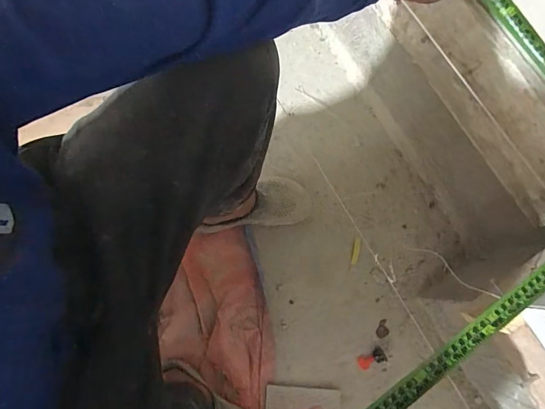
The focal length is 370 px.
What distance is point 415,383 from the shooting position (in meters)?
0.36

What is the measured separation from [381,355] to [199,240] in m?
0.45

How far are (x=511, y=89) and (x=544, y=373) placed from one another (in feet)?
1.19

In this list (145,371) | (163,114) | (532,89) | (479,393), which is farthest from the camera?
(479,393)

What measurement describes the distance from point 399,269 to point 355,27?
0.54 meters

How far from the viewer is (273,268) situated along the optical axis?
0.81m

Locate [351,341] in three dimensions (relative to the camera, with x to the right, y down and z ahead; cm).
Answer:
(16.6, 29.0, 77.1)

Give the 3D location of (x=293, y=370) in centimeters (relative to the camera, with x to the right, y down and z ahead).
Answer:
(4.4, 34.2, 75.3)

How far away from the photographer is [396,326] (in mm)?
779

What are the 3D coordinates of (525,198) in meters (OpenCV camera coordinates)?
(0.400, -0.010, 0.578)

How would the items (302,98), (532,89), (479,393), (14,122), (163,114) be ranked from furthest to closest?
(302,98), (479,393), (532,89), (163,114), (14,122)

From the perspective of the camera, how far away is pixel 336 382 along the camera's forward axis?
744 millimetres

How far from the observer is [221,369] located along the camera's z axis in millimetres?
739

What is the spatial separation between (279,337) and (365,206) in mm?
345

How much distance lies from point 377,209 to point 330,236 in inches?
4.81

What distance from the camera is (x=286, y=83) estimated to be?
0.92 meters

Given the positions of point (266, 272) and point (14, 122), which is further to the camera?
point (266, 272)

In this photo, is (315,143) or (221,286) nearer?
(221,286)

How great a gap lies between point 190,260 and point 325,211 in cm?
32.4

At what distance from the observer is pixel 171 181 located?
1.359 feet

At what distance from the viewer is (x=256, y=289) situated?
764 mm

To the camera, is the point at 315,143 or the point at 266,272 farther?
the point at 315,143

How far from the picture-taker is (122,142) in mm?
394
